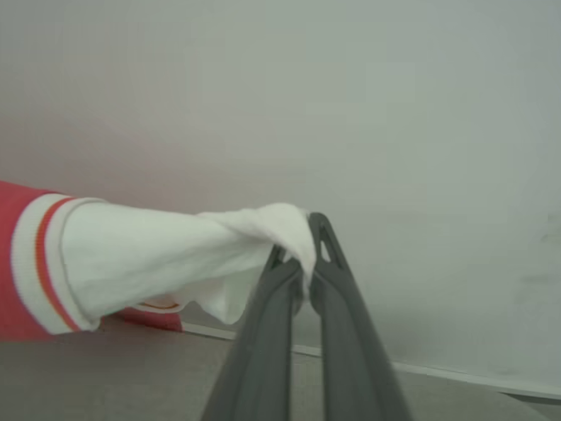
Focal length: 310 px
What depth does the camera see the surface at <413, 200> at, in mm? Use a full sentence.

The depth of the surface at <413, 200> is 288 millimetres.

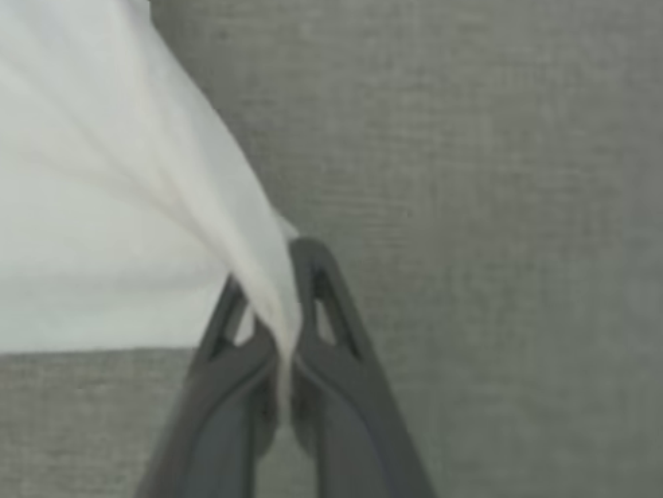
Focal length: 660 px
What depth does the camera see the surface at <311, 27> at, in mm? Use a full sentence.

The depth of the surface at <311, 27> is 184 millimetres.

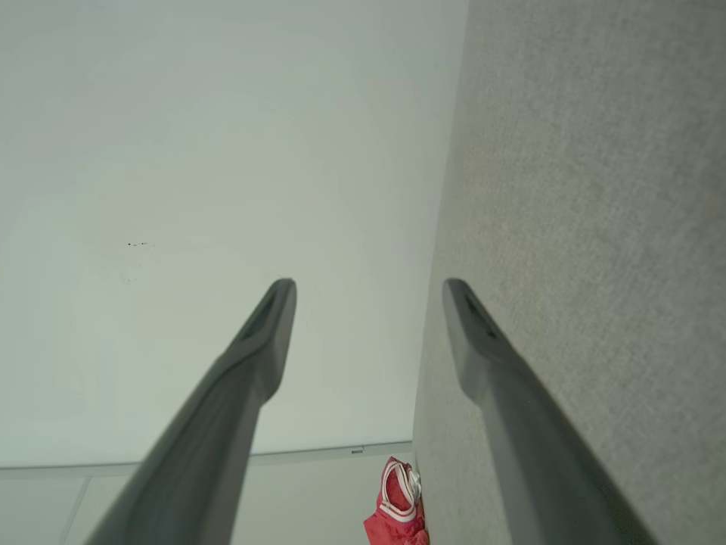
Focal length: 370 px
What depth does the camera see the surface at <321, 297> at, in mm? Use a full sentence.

The depth of the surface at <321, 297> is 770 millimetres.

